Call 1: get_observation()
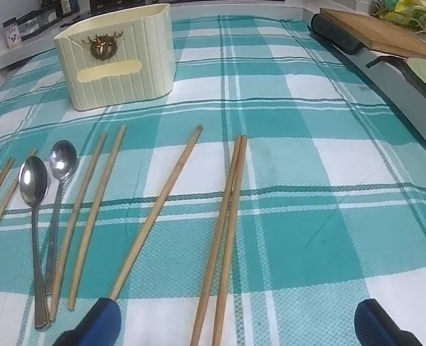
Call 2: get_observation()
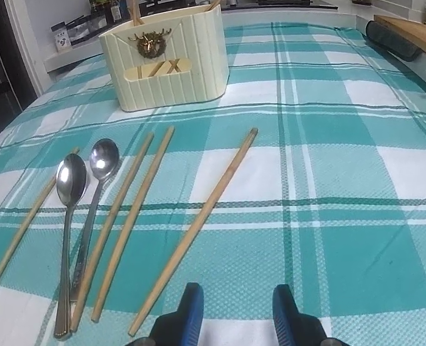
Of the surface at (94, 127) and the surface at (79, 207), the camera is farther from the surface at (94, 127).
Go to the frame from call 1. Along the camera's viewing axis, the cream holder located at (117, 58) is 35.2 cm out.
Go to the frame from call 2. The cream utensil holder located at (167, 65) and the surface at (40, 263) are 27.9 cm apart.
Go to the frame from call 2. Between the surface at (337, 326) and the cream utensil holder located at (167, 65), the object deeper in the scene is the cream utensil holder located at (167, 65).
